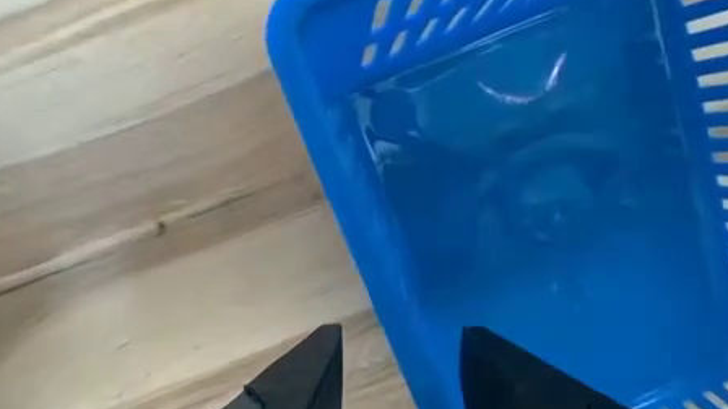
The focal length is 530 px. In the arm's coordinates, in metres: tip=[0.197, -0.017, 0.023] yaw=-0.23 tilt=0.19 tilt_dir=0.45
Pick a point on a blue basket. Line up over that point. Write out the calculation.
Blue basket: at (589, 124)
Where the gripper would land: (411, 351)
Offset right in the image ≈ 0.060 m
Offset up in the image ≈ 0.047 m
Image right, in the arm's axes = (cos(yaw), sin(yaw)) = (cos(-0.23), sin(-0.23)) = (0.974, -0.228)
Image up, in the arm's axes = (-sin(yaw), cos(yaw)) = (0.228, 0.974)
Move = offset right × image right + offset up × image up = 0.060 × (0.974, -0.228) + 0.047 × (0.228, 0.974) = (0.069, 0.032) m
Target = tip + move = (0.197, -0.017) + (0.069, 0.032) = (0.266, 0.015) m
Distance to move = √(0.069² + 0.032²) = 0.076 m
Lined up before moving (within 0.02 m)? 0.076 ≥ 0.02, so no
